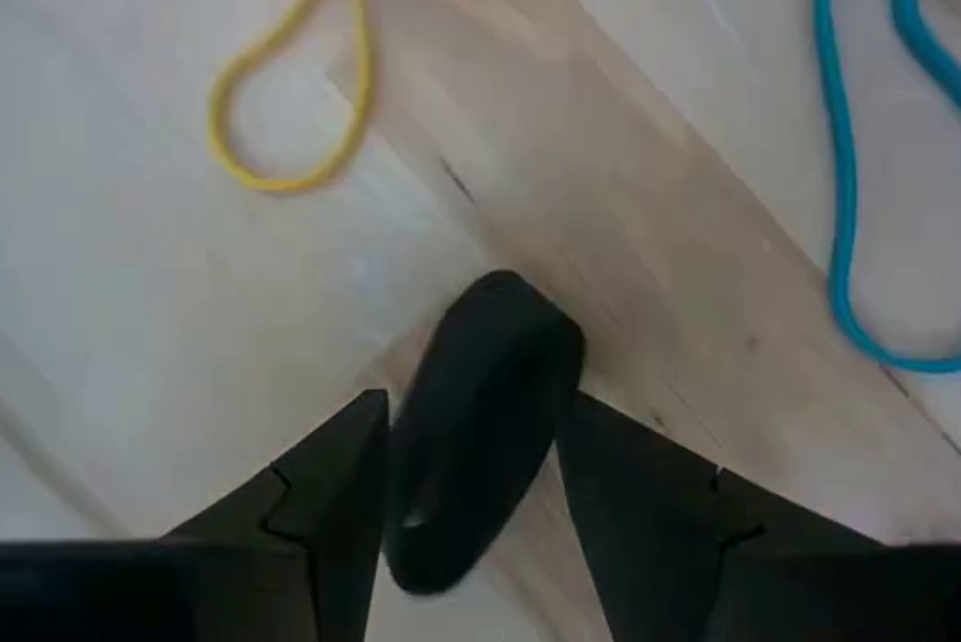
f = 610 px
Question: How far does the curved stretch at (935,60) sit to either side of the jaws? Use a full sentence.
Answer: The side-to-side move that centers the gripper on the curved stretch at (935,60) is 8.2 cm right.

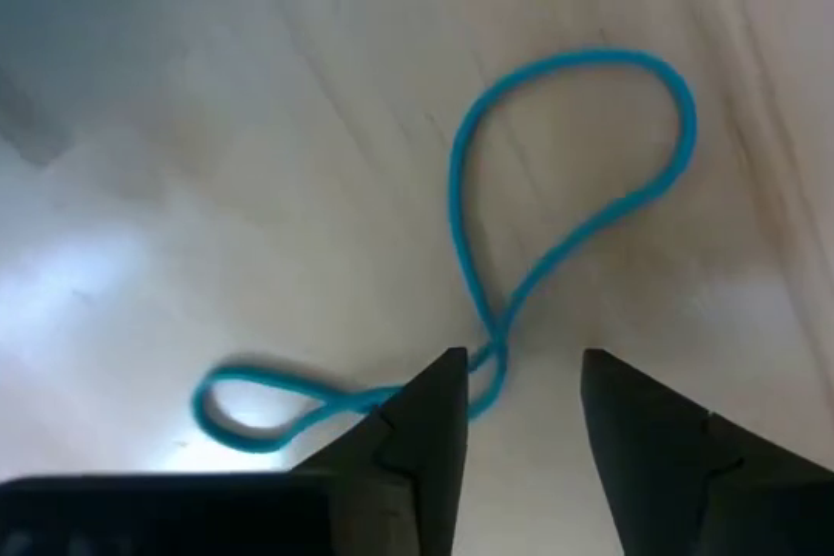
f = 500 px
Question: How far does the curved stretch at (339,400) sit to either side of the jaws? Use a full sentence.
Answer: The side-to-side move that centers the gripper on the curved stretch at (339,400) is 4.5 cm left.

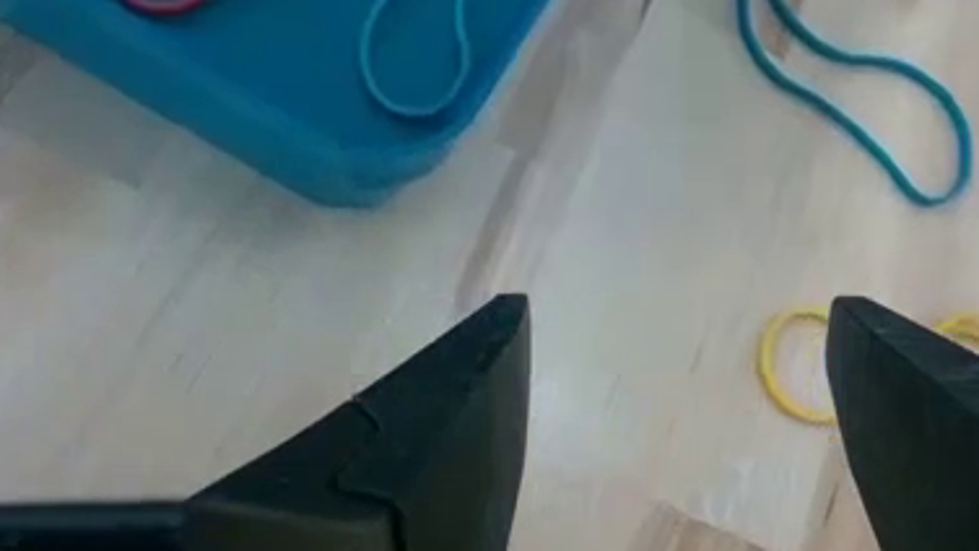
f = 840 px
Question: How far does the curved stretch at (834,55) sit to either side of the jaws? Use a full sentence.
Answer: The side-to-side move that centers the gripper on the curved stretch at (834,55) is 5.9 cm right.

